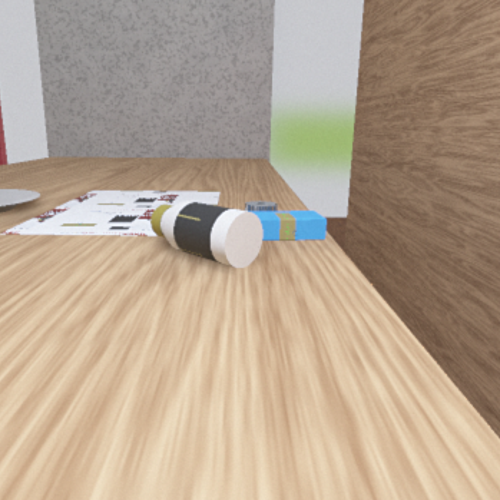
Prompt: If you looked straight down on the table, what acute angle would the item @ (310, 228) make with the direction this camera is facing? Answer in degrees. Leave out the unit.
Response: 82

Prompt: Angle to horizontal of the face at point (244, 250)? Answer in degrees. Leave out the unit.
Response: 90

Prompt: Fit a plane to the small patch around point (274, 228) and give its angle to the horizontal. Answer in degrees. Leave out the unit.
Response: 90

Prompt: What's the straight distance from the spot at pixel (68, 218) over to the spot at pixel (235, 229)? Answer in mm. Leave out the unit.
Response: 265

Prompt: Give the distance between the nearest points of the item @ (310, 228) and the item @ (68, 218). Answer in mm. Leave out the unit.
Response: 33

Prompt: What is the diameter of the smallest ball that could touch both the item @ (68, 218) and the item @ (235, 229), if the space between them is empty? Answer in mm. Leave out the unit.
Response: 24

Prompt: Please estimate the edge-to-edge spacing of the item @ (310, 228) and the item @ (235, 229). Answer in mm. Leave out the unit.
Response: 40

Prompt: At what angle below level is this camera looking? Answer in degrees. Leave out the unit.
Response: 16

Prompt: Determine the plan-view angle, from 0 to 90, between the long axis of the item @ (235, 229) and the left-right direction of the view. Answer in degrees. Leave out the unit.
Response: 41

